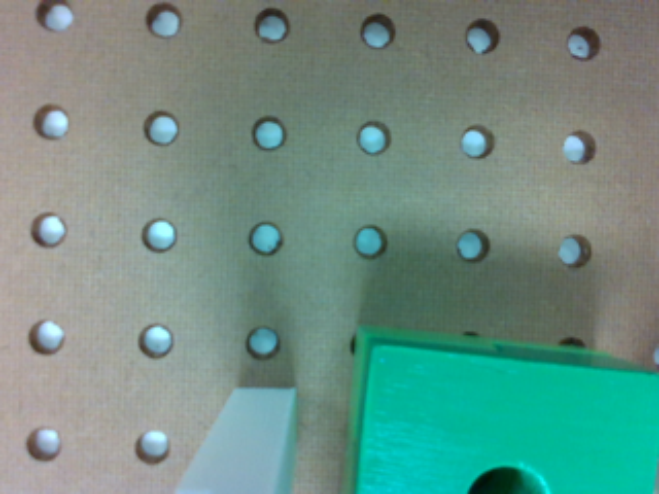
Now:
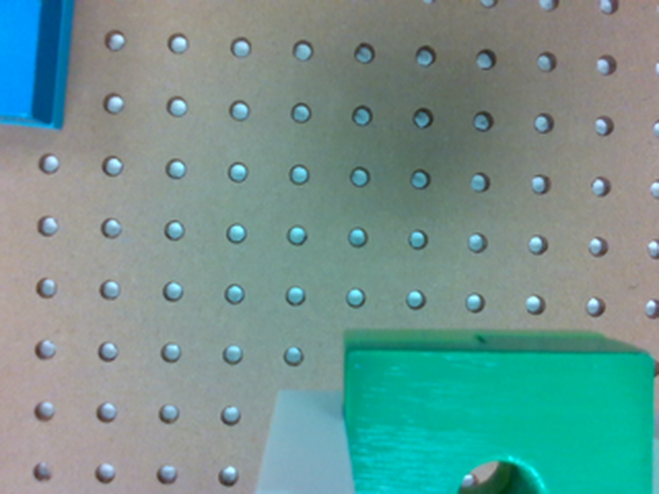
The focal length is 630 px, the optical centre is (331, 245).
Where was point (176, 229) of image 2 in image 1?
[53, 229]
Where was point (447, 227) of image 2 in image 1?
[523, 224]
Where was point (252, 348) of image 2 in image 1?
[187, 435]
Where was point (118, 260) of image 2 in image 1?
out of view
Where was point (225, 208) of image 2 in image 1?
[139, 193]
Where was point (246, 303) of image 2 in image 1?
[176, 357]
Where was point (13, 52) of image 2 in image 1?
out of view
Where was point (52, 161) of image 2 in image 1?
out of view
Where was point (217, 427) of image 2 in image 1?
out of view
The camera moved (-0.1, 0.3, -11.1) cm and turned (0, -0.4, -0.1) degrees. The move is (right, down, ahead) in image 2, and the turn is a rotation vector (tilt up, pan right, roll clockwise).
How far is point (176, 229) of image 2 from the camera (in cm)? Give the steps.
Match in image 1: (53, 229)
Lens distortion: small
Without the rotation = (53, 229) rotated by (0, 0.4, 0.1) degrees = (58, 229)
Parallax in x = 58 − 176 = -118 px
Pixels from centre = 58 − 331 = -273 px
Depth = (focal length × move right − pixels from centre × move ahead) ÷ parallax = (630 × (-0.1) − (-273) × (-11.1)) ÷ (-118) = (-63 − 3030.3) ÷ (-118) = -3093.3 ÷ (-118) = 26.2 cm
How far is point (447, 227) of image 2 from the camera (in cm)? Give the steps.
Match in image 1: (523, 224)
Lens distortion: small
Without the rotation = (523, 224) rotated by (0, 0.4, 0.1) degrees = (528, 224)
Parallax in x = 528 − 447 = 81 px
Pixels from centre = 528 − 331 = 197 px
Depth = (focal length × move right − pixels from centre × move ahead) ÷ parallax = (630 × (-0.1) − 197 × (-11.1)) ÷ 81 = (-63 − (-2186.7)) ÷ 81 = 2123.7 ÷ 81 = 26.2 cm
